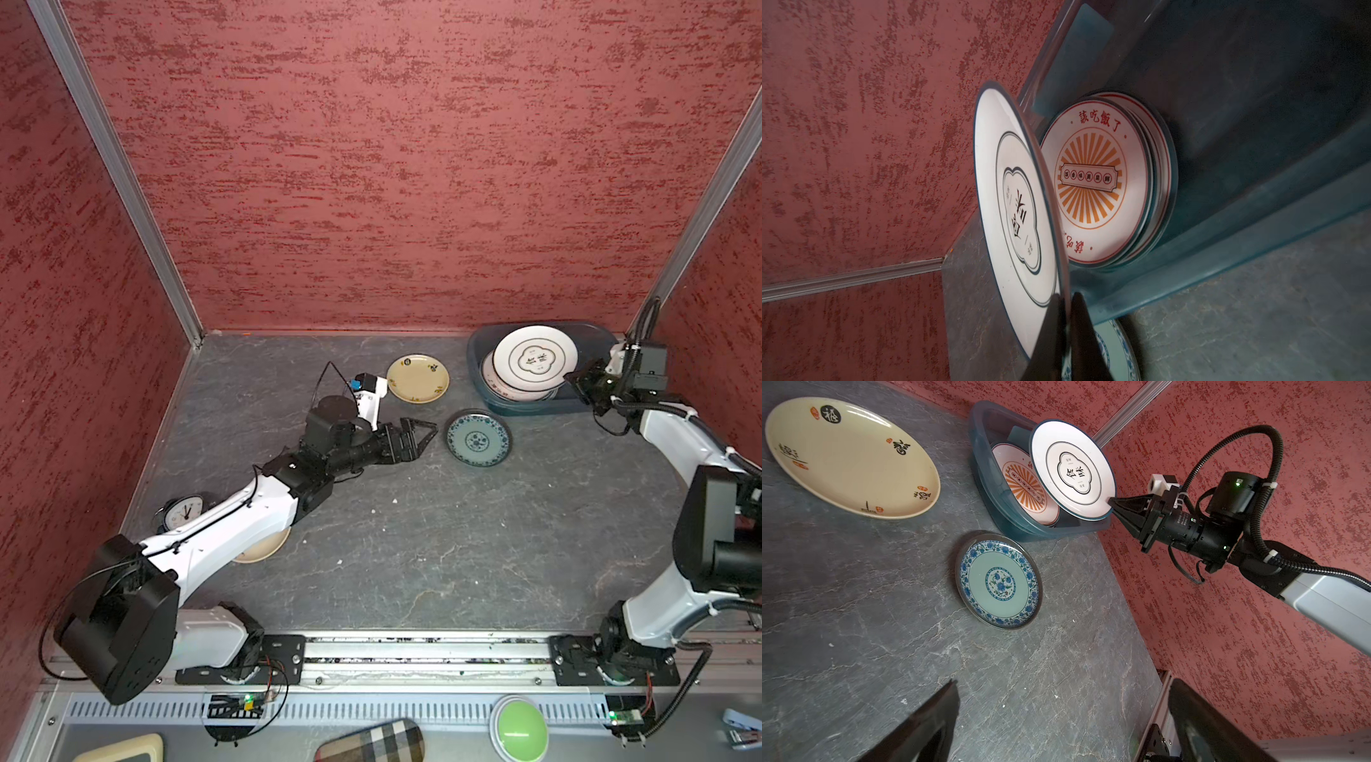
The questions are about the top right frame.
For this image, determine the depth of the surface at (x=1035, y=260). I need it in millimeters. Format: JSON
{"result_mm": 147}

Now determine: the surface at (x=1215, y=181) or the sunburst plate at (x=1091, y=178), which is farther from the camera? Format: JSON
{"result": "sunburst plate at (x=1091, y=178)"}

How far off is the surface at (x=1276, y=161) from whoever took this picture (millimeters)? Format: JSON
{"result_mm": 159}

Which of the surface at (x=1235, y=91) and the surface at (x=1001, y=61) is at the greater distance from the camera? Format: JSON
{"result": "surface at (x=1001, y=61)"}

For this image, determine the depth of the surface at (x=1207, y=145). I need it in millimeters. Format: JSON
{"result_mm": 192}

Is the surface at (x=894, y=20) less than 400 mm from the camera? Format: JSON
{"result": true}

